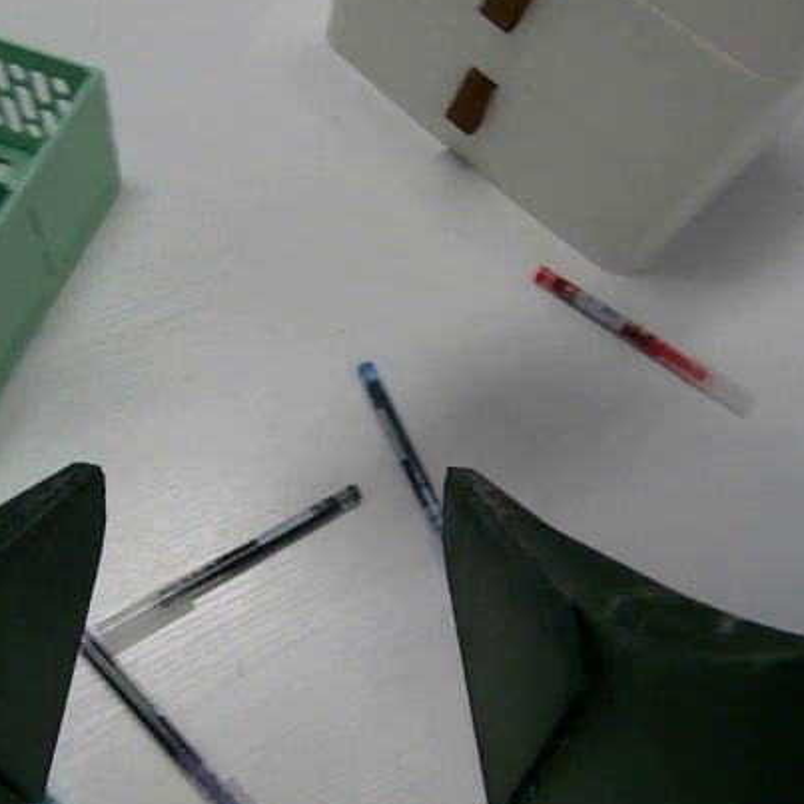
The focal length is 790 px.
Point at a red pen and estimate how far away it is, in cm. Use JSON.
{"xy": [629, 332], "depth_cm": 45.3}
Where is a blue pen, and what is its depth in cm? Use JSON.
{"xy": [368, 376], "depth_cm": 42.4}
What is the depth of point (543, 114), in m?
0.434
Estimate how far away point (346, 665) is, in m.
0.365
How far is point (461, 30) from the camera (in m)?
0.439
